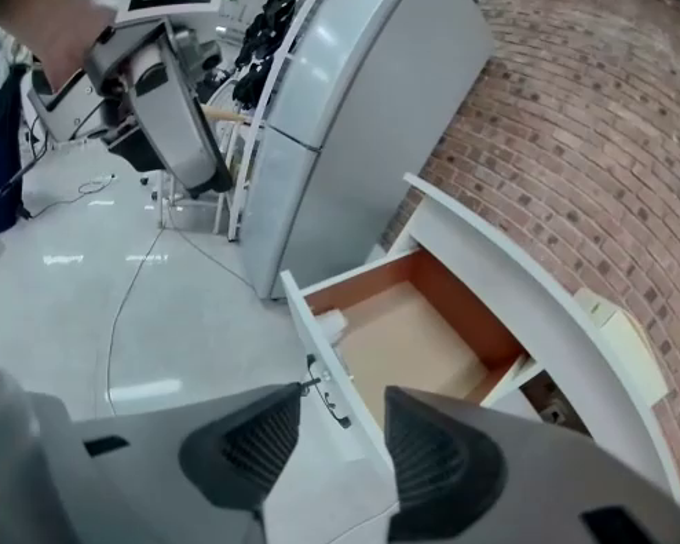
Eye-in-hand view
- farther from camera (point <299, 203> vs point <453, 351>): point <299, 203>
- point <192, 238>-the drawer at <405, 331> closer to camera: the drawer at <405, 331>
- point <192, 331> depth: 66.6 centimetres
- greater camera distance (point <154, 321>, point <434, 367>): point <154, 321>
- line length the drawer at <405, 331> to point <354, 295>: 12.6 centimetres
